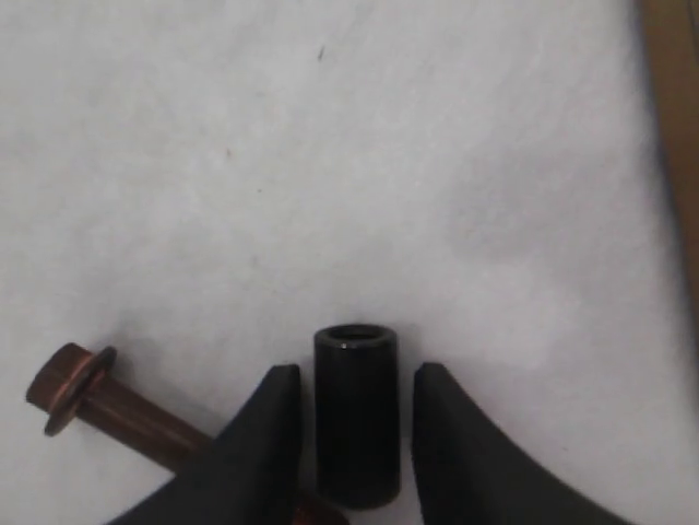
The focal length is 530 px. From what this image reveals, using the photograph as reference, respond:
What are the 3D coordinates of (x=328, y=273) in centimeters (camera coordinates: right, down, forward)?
(-0.6, 0.8, 12.2)

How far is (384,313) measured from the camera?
0.404 feet

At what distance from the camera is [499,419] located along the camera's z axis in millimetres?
125

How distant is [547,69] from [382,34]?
0.037m

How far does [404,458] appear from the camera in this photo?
4.89 inches

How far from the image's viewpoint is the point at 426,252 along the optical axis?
122 mm

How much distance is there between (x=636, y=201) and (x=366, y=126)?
2.45 inches

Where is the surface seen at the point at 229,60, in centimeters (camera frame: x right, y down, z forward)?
(-2.7, -3.9, 11.9)

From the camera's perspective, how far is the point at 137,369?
4.89 inches

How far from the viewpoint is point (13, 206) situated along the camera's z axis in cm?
12.2

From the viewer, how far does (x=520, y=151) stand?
120 millimetres

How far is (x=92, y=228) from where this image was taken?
0.400ft

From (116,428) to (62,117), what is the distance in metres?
0.068

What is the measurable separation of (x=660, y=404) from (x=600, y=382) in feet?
0.048

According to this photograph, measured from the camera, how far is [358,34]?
0.388 ft

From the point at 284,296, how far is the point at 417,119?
1.96 inches

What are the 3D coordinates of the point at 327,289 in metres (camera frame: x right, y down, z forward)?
(-0.006, 0.012, 0.123)

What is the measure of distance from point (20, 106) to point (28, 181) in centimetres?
1.6
